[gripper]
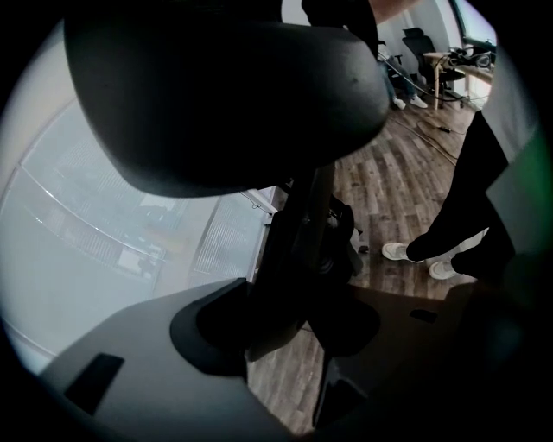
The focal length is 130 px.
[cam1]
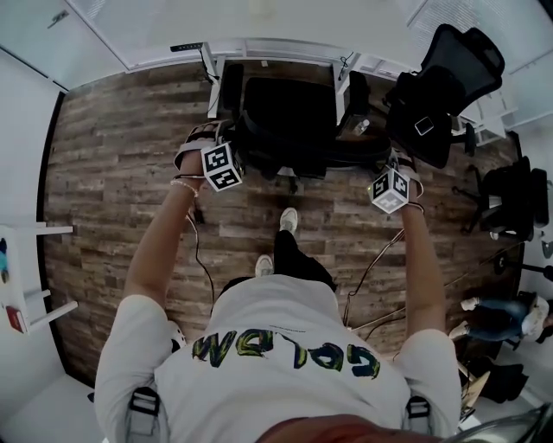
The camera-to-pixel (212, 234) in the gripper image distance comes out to 112 cm.
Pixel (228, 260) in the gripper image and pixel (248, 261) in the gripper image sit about 26 cm from each other.
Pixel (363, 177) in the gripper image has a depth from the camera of 113 cm.
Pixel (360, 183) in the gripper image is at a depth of 113 cm.
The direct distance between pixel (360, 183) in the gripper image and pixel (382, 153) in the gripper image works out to 48 cm.
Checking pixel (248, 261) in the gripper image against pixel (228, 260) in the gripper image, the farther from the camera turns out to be pixel (248, 261) in the gripper image.
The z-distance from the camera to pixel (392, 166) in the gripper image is 96 cm.
